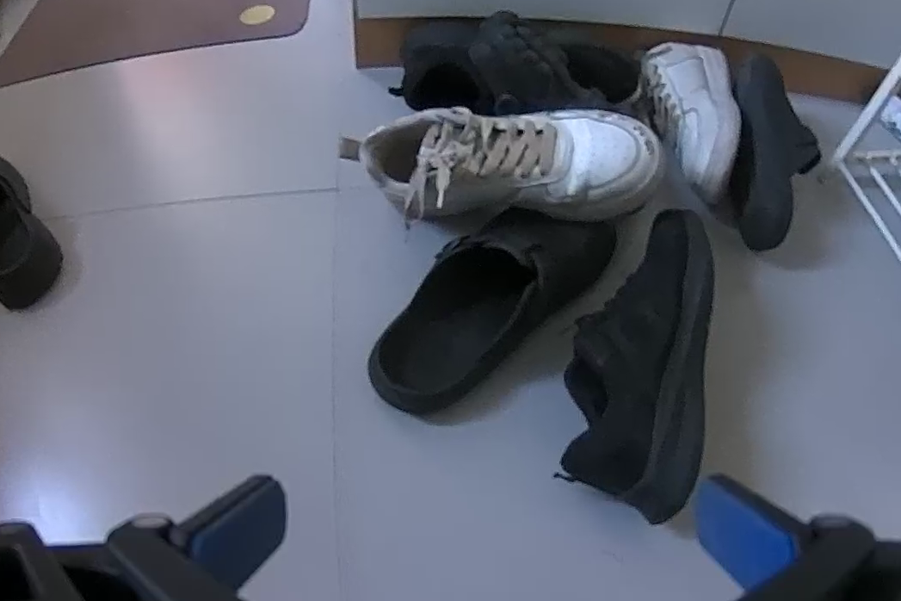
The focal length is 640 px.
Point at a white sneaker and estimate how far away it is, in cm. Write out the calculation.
Pixel: (578, 164)
Edge pixels: (363, 163), (662, 165)
Apparent size = √((662 - 363)² + (165 - 163)²) = 299 px
Physical size ≈ 27.4 cm
Distance = focal length × physical size / apparent size = 640 × 27.4 / 299 = 58.6 cm
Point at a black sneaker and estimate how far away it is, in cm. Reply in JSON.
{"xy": [635, 374], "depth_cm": 49.3}
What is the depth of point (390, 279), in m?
0.624
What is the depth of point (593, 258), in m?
0.601
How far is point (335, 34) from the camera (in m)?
0.824
